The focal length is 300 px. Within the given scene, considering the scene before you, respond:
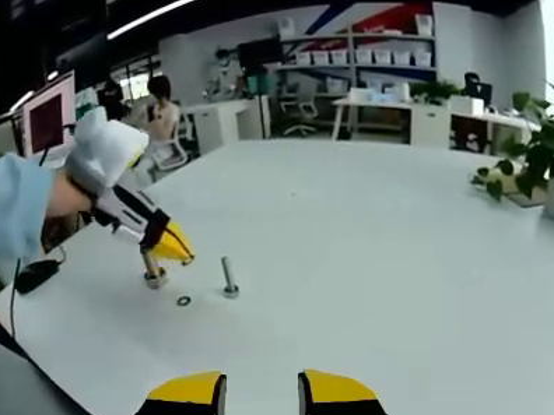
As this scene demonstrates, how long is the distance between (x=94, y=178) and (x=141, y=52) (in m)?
6.841

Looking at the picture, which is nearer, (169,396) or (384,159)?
(169,396)

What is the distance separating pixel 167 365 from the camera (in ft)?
0.925

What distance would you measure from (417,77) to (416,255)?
5.706m

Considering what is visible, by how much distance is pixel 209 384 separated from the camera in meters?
0.082

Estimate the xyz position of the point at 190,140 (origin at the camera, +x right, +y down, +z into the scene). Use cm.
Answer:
(-133.0, -108.5, 443.7)

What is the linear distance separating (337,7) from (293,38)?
47.35 inches

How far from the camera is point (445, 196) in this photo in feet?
2.091

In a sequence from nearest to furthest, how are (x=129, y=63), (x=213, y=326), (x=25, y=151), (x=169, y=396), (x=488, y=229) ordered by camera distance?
(x=169, y=396) → (x=213, y=326) → (x=488, y=229) → (x=25, y=151) → (x=129, y=63)

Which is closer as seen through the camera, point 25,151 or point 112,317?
point 112,317

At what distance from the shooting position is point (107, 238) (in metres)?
0.593

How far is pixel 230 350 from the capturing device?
302 mm

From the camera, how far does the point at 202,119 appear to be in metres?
4.206

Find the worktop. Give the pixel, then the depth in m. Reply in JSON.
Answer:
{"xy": [412, 287], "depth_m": 0.371}

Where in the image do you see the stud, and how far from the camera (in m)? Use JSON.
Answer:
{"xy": [230, 277], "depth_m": 0.395}

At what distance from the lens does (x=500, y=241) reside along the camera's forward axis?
446 mm

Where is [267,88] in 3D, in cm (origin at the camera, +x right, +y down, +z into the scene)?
(-11.9, -201.0, 468.6)

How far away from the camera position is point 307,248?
19.10 inches

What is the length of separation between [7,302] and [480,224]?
99.2cm
